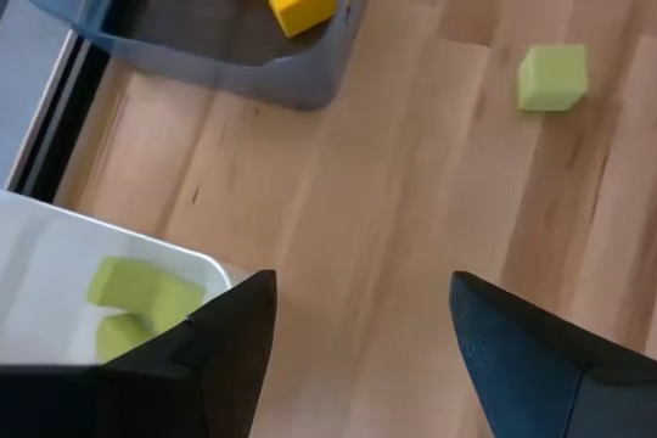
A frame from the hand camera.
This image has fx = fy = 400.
Which way should I jog the tool to line it up with the light green block located at (554, 66), left or right?
right
From the fingertips, how far forward (along the gripper axis) is the light green block located at (554, 66)? Roughly is fine.
about 6 inches
